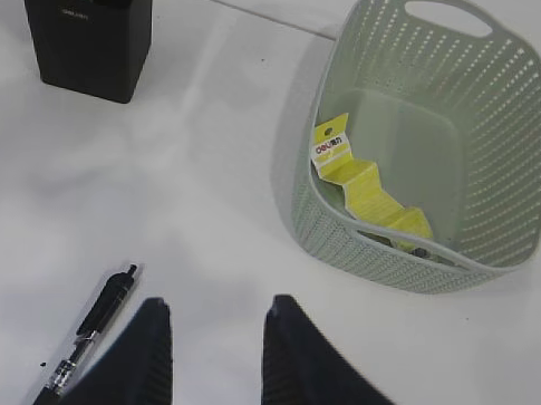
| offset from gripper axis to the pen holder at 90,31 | left 81 mm; up 21 mm |
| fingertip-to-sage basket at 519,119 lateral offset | right 233 mm |
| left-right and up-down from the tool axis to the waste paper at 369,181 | right 125 mm; down 91 mm |
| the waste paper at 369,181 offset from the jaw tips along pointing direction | 291 mm |
